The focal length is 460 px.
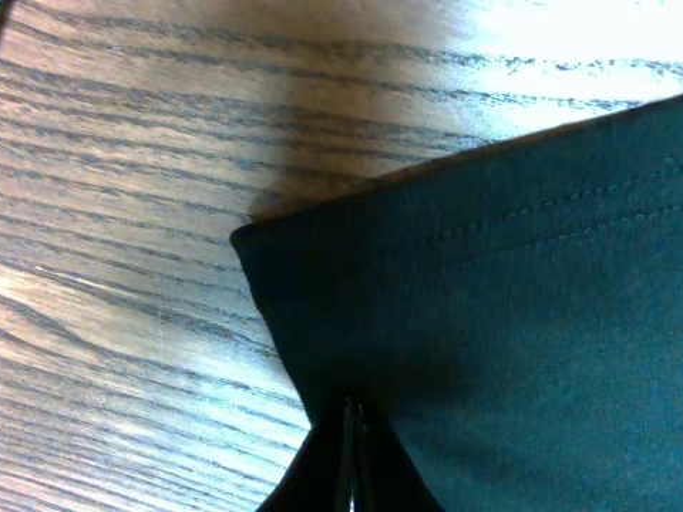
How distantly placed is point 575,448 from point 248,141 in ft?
0.305

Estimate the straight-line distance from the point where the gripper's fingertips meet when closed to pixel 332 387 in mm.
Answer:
8

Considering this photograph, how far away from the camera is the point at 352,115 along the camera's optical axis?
83mm

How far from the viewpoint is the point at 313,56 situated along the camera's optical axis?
8.1 centimetres

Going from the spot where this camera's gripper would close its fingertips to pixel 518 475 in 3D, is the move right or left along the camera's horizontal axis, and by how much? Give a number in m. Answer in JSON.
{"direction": "right", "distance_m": 0.038}

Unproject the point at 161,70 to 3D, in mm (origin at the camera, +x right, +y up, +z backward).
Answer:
(-32, 34, -84)

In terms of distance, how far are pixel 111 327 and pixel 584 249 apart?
9.8 cm

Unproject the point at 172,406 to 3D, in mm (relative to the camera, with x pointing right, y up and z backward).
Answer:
(-38, -34, -106)

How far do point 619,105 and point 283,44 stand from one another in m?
0.059

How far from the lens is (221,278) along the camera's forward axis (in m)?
0.095

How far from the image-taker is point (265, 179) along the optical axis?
88 millimetres

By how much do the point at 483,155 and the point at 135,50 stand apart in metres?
0.065

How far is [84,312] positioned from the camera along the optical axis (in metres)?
0.101

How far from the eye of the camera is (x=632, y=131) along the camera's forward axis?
0.079m

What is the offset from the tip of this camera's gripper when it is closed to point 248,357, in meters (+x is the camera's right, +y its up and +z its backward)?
(-0.022, 0.012, -0.005)

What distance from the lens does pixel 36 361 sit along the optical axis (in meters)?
0.106

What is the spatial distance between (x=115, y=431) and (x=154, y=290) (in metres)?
0.039

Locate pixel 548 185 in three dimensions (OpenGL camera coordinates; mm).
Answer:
(38, 13, -83)

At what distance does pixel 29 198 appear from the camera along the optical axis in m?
0.094

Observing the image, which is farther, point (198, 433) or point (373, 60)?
point (198, 433)

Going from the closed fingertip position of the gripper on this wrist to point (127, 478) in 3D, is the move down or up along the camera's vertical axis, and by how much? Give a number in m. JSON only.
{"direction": "down", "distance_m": 0.020}

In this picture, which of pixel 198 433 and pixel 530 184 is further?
pixel 198 433

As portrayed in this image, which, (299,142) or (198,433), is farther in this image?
(198,433)

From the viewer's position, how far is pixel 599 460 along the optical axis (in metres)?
0.098
